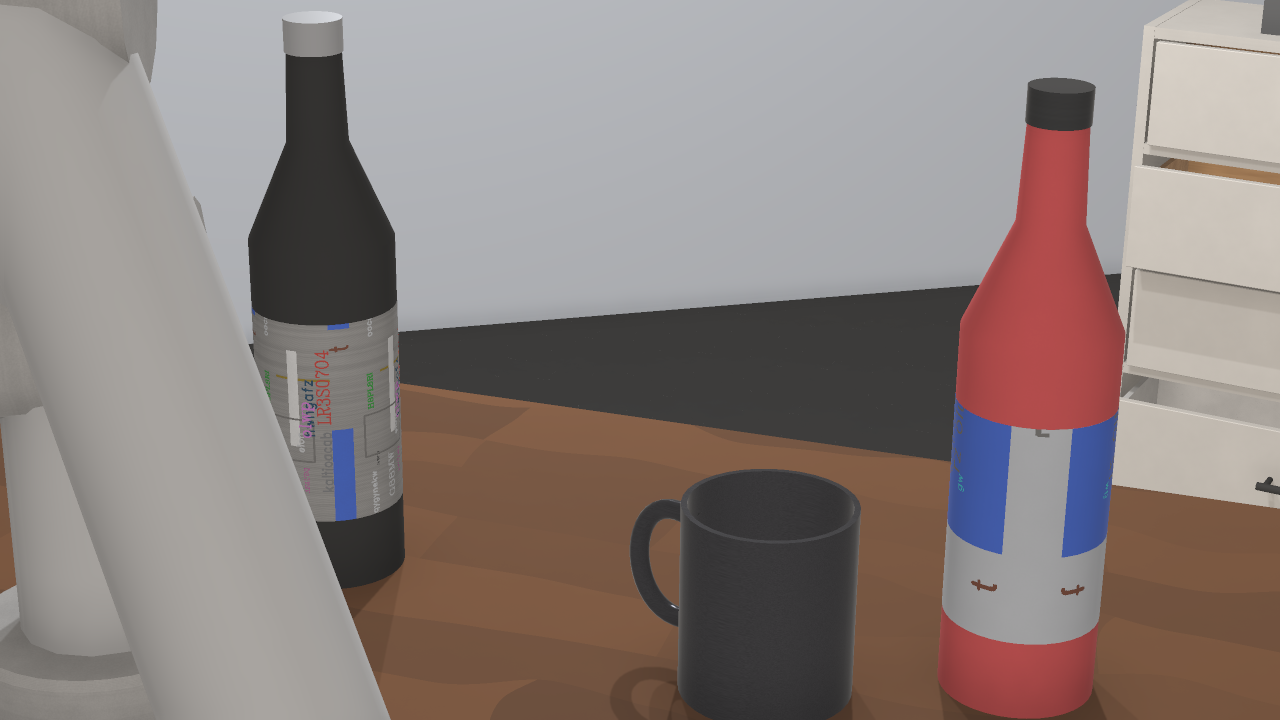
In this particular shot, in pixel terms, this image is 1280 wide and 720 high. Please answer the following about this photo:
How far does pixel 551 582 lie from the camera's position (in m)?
1.186

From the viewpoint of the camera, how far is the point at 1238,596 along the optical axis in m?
1.178

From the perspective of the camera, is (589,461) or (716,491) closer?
(716,491)

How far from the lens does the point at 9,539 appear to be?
1229mm

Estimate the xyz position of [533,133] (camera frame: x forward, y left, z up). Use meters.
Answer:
(4.051, 0.196, 0.418)

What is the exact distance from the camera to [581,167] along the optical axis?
409.9cm

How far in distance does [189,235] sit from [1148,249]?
228.6 cm

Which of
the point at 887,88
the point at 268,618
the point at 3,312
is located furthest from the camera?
the point at 887,88

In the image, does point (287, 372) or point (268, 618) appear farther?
point (287, 372)

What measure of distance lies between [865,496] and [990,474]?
0.917 feet

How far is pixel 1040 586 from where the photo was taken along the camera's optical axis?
3.377 feet

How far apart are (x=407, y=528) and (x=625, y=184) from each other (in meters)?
2.919

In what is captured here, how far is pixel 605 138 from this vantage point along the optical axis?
4.091m

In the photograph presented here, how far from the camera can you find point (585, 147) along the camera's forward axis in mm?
4087

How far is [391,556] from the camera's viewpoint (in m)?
1.189

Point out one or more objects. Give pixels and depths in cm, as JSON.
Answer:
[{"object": "mug", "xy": [760, 593], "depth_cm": 101.7}]

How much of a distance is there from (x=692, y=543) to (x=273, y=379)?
253 mm

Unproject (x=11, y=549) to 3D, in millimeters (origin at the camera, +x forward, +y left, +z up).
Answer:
(1217, 348, -105)
